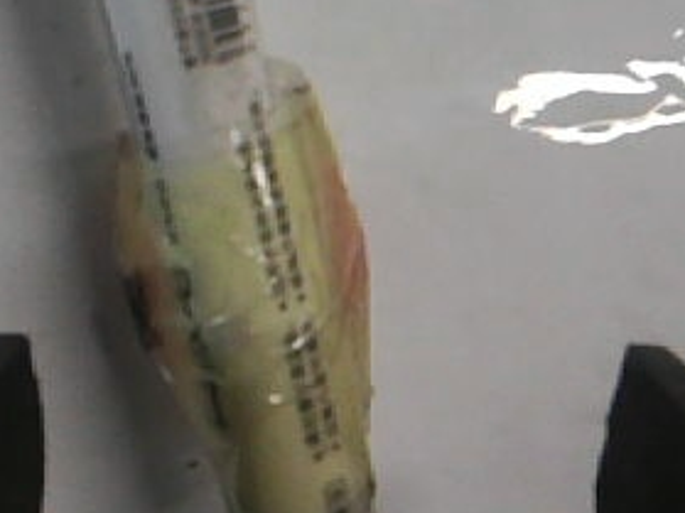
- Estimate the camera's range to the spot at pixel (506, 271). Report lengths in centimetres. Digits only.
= 18.0
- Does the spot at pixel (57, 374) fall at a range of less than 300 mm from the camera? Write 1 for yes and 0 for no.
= 1
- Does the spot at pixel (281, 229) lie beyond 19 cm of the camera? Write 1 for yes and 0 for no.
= 0
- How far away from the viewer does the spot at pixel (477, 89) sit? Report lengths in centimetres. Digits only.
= 17.2
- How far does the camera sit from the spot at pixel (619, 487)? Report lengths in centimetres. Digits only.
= 11.4
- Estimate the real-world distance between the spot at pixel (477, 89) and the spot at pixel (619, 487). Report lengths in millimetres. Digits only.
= 74
